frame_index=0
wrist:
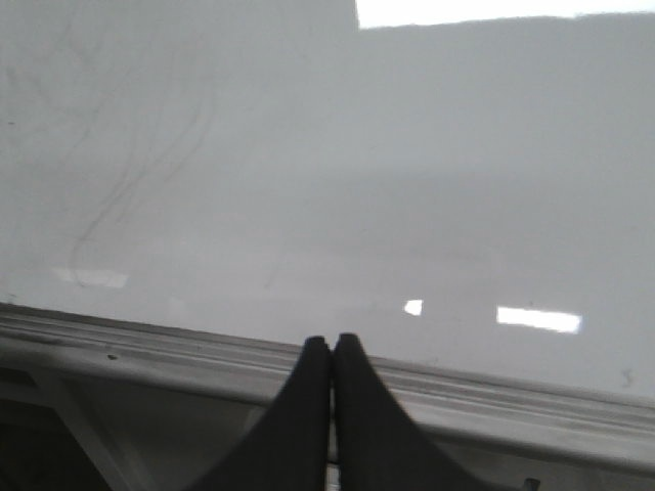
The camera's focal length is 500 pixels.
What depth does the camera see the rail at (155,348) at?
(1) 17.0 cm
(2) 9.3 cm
1
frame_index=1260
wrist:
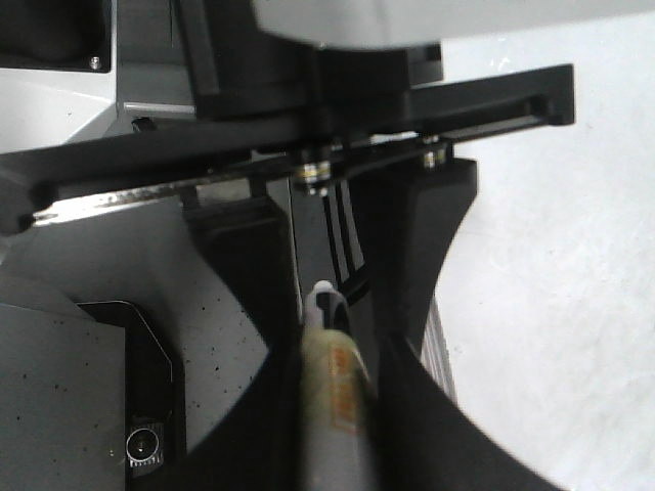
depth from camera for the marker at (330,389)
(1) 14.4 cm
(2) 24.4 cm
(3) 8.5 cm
3
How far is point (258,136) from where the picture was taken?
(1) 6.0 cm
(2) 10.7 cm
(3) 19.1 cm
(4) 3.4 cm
2
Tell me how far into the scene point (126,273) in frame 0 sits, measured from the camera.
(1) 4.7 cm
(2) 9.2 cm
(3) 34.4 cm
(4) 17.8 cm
4
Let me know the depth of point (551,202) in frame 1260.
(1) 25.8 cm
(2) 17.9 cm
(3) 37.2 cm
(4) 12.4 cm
1
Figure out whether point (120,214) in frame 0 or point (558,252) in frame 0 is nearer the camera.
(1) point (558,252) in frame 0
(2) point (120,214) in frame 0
1
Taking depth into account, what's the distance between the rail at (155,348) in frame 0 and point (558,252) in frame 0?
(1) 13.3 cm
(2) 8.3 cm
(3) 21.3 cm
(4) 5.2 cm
1
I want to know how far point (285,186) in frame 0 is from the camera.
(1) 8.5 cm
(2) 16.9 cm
2
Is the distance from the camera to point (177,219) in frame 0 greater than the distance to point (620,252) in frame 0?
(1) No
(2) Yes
2
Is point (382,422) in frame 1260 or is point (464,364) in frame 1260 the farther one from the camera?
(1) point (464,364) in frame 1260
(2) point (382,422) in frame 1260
1
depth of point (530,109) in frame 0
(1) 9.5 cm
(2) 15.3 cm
2
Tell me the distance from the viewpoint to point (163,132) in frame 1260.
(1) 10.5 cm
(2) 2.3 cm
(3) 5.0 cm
1
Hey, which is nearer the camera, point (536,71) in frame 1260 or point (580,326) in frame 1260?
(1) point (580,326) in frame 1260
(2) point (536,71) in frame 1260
2
